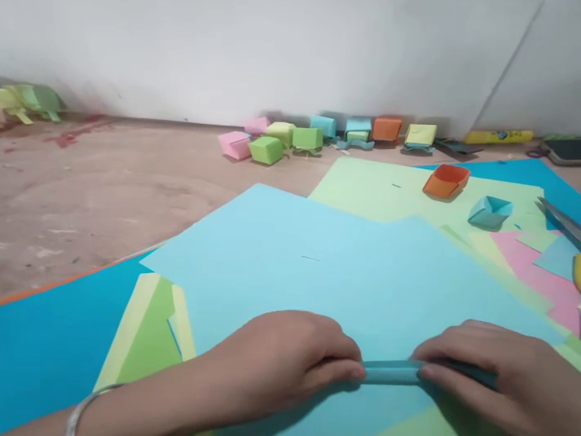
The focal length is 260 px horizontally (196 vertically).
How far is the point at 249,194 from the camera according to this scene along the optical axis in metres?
0.38

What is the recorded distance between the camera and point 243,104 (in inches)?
20.16

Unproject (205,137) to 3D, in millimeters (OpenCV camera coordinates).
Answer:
(-160, -203, 539)

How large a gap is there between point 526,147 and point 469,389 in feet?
1.62

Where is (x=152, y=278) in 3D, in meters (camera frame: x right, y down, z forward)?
(-0.150, 0.089, 0.296)

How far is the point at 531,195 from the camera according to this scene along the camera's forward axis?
1.065 feet

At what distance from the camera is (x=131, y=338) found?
0.812ft

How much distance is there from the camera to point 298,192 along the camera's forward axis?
1.232ft

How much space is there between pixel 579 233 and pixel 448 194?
0.494ft

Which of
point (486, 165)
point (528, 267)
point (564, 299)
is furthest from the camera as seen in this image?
point (486, 165)

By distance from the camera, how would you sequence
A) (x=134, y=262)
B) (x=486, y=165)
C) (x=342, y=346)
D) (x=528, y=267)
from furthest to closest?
1. (x=486, y=165)
2. (x=134, y=262)
3. (x=528, y=267)
4. (x=342, y=346)

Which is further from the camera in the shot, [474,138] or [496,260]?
[474,138]

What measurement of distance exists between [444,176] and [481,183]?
0.277 ft

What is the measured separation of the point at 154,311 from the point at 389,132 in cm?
45.1

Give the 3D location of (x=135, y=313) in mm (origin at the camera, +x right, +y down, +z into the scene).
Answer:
(-154, 127, 267)

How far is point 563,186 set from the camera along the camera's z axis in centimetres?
33.2

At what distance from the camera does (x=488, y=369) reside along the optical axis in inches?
5.45

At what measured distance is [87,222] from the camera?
387 mm

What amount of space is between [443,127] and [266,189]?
1.081 ft

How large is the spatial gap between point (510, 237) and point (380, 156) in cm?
25.0

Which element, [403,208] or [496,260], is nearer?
[496,260]

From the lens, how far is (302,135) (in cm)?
42.5

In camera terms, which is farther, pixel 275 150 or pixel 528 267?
pixel 275 150
